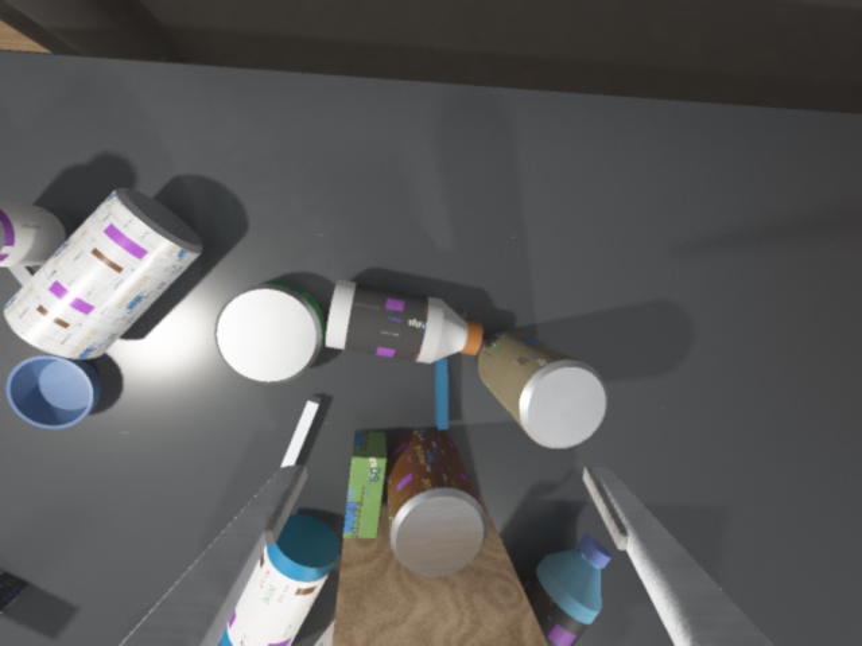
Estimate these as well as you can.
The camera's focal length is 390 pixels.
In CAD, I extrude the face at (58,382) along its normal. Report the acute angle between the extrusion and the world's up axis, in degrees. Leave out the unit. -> 0
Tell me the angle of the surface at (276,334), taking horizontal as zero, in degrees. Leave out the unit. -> 0
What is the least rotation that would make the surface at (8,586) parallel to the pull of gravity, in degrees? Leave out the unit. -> 0
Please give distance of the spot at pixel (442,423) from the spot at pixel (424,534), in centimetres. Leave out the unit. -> 10.6
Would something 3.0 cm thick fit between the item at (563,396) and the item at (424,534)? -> yes
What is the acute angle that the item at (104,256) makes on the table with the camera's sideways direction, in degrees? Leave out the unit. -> 45
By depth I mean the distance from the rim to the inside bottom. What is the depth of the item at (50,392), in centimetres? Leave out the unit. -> 1.9
